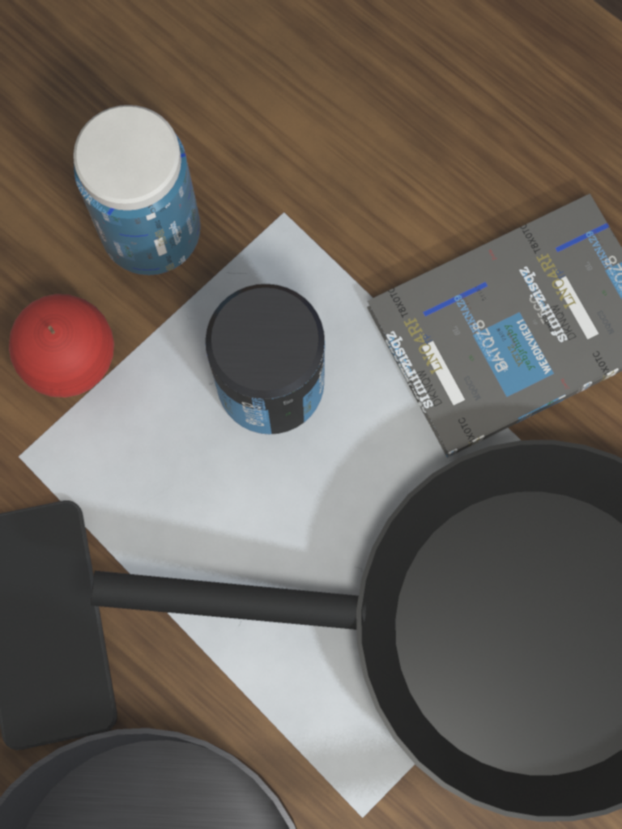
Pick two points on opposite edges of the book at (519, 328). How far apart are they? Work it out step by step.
Actual size ≈ 12.1 cm
Edge pixels: (479, 247), (556, 402)
Apparent size = √((556 - 479)² + (402 - 247)²) = 173 px
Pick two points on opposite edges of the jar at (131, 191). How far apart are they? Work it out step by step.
Actual size ≈ 6.8 cm
Edge pixels: (85, 203), (189, 177)
Apparent size = √((189 - 85)² + (203 - 177)²) = 107 px
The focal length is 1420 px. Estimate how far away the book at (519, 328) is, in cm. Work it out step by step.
Distance from the camera = focal length · actual size / apparent size = 1420 · 12.1 / 173 = 99.3 cm
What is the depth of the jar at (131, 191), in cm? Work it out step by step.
Distance from the camera = focal length · actual size / apparent size = 1420 · 6.8 / 107 = 90.2 cm
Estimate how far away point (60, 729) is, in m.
0.922
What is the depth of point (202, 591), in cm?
88.7
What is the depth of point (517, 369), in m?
0.969
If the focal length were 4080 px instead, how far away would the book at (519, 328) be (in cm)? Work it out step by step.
Distance from the camera = focal length · actual size / apparent size = 4080 · 12.1 / 173 = 285.4 cm
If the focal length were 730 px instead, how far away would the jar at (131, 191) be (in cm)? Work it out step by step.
Distance from the camera = focal length · actual size / apparent size = 730 · 6.8 / 107 = 46.4 cm
